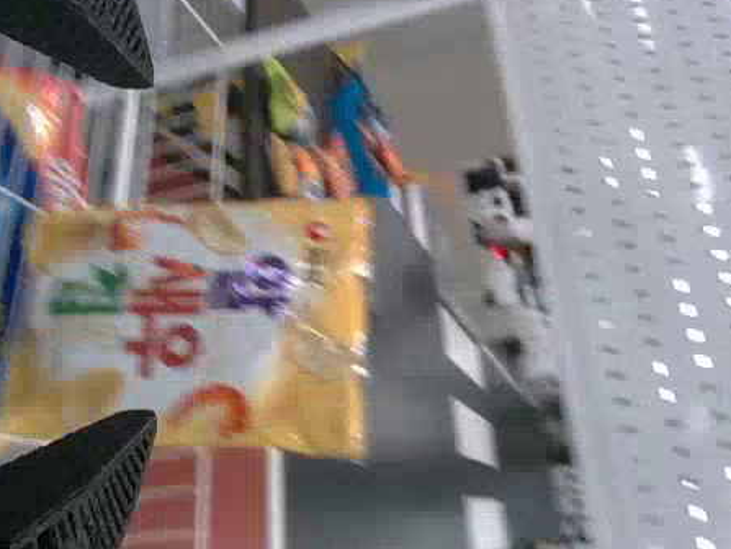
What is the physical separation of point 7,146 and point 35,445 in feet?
0.736

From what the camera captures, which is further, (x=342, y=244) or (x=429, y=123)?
(x=429, y=123)

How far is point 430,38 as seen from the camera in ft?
6.823

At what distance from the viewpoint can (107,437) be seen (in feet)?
0.478

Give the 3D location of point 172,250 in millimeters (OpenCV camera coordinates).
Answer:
(-130, -17, 446)

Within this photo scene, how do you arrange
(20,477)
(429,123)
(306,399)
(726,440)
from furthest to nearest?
(429,123) > (306,399) > (726,440) > (20,477)

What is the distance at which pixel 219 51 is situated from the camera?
59.6cm

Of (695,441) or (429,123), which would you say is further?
(429,123)

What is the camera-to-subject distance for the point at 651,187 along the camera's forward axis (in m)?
0.408

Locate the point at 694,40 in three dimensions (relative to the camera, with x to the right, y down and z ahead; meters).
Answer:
(0.234, -0.168, 0.435)

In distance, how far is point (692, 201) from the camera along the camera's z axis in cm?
39.6

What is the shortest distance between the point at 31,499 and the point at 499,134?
8.502 feet

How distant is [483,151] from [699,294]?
2382mm

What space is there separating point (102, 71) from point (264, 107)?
120.5cm

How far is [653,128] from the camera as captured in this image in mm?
422

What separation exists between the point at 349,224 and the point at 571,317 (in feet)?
0.564

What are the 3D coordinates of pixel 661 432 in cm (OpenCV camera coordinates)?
(16.7, 9.0, 35.7)

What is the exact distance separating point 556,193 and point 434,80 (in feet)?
6.389

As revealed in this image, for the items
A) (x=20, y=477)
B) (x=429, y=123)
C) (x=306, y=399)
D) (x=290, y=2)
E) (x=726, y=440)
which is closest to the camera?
(x=20, y=477)

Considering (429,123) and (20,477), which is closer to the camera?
(20,477)

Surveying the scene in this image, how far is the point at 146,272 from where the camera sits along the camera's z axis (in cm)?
43.8

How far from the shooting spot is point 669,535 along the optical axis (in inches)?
13.29

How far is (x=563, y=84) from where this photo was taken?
1.502 ft
